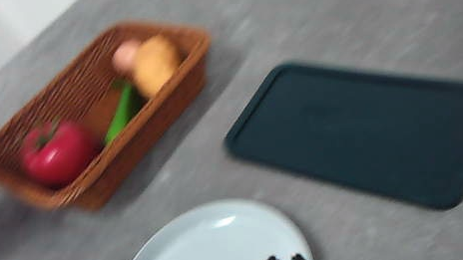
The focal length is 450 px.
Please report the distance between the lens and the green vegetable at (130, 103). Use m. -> 0.567m
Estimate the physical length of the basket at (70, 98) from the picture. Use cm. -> 28.7cm
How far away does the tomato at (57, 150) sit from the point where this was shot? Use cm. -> 49.6cm
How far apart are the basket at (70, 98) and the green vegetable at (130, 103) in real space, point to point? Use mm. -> 108mm
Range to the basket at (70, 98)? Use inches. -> 24.2in
